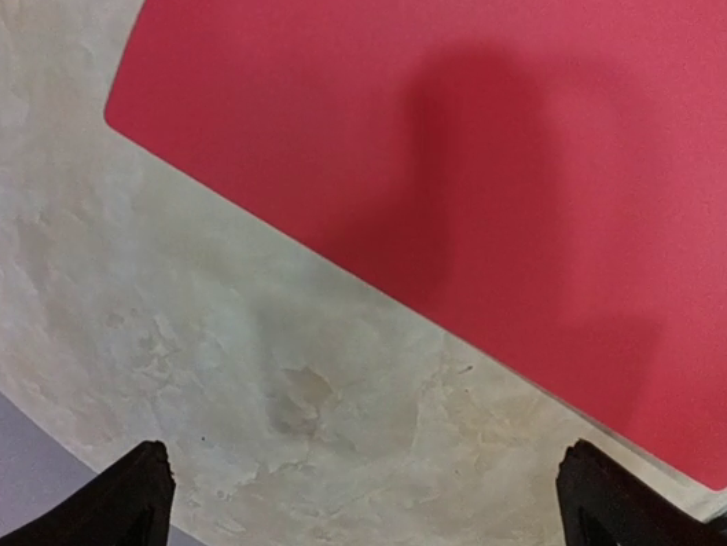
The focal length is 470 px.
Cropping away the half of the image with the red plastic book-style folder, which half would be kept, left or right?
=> left
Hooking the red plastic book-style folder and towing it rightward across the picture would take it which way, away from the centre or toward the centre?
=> away from the centre
